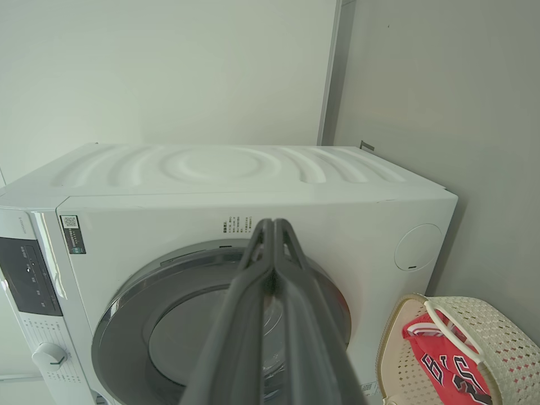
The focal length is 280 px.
How far is point (39, 147) beyond point (368, 213) as seen from the camera, in cm?
38.7
For point (389, 196) and point (99, 239), whose distance to the camera is larger?
point (389, 196)
Point (251, 90) vs the dark sticker at (73, 234), which is nearer the lens?
dark sticker at (73, 234)
Estimate the camera's range to point (73, 280). Answer in cm.
39.8
